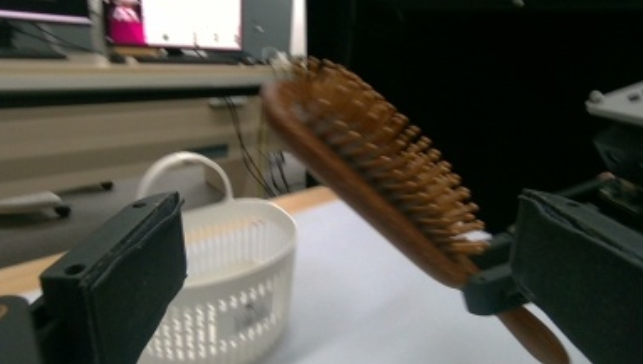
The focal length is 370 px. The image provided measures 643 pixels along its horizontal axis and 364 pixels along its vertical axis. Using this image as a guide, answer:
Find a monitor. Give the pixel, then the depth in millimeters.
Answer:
(187,17), 1654 millimeters

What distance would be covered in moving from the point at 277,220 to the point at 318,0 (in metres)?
1.25

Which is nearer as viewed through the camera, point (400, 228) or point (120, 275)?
point (120, 275)

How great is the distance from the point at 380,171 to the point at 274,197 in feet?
5.95

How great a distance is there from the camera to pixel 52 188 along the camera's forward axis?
125.0 cm

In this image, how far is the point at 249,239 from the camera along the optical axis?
0.38 m

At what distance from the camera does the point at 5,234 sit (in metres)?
1.52

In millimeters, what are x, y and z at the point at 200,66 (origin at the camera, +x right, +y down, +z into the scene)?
(-523, -500, 1555)

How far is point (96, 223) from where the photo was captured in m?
1.67

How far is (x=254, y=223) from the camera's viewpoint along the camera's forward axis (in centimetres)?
37.7

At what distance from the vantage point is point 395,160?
159 millimetres

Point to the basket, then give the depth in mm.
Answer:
(224, 296), 256 mm

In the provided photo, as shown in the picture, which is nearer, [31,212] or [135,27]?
[135,27]

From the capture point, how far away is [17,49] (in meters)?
1.35

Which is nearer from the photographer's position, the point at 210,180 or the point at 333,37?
the point at 333,37

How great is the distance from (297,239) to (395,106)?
1.24 m

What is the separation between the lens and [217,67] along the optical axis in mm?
1544

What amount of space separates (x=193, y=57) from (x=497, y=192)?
140.9 centimetres

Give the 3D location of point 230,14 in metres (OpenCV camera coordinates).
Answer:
(-0.445, -0.822, 1.767)
